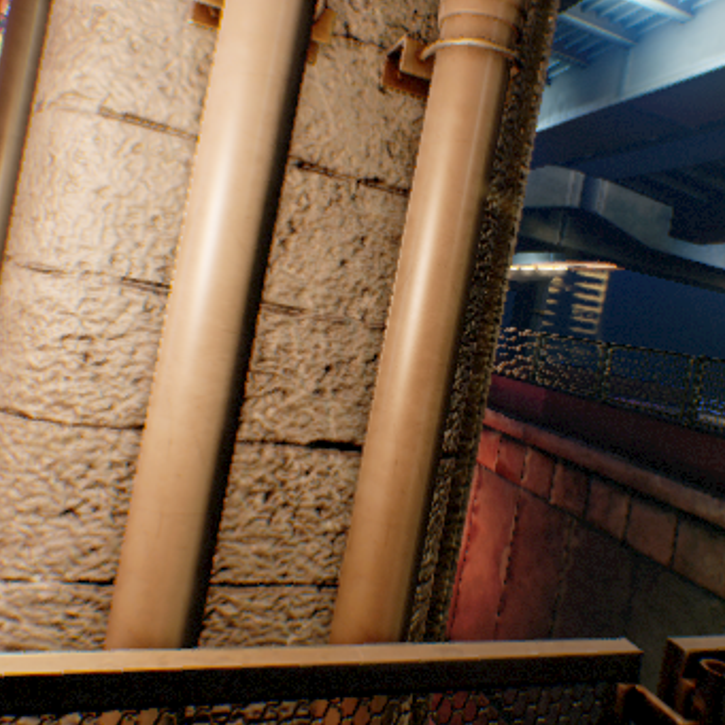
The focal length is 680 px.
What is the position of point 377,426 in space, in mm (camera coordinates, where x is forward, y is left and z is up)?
(1765, -48, -159)

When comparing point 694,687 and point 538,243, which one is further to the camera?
point 538,243

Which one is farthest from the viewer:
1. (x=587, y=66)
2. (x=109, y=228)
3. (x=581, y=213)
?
(x=581, y=213)

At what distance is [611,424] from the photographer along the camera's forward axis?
1308 cm

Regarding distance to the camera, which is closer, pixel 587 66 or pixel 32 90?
pixel 32 90

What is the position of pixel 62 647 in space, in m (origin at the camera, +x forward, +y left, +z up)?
(1.91, 0.76, -0.73)

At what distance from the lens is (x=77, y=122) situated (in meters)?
1.79

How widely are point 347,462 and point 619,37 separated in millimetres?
15508

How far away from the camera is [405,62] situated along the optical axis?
5.90 feet

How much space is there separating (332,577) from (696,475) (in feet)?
34.5

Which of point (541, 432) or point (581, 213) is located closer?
point (541, 432)

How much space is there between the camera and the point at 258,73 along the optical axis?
151 cm

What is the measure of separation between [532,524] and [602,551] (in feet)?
7.93

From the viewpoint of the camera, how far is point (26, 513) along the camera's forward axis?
73.0 inches

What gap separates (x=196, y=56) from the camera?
1816mm

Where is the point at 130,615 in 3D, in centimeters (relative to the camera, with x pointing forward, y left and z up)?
(160, 50, -55)

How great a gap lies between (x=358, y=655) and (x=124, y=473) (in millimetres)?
821

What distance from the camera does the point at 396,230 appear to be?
2036 mm

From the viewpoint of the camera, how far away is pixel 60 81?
5.95 feet

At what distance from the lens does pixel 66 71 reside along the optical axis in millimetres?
1803

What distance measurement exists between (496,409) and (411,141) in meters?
15.7

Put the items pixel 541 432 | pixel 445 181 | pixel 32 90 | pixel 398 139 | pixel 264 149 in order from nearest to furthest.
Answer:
pixel 264 149 < pixel 445 181 < pixel 398 139 < pixel 32 90 < pixel 541 432

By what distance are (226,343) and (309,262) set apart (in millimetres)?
499
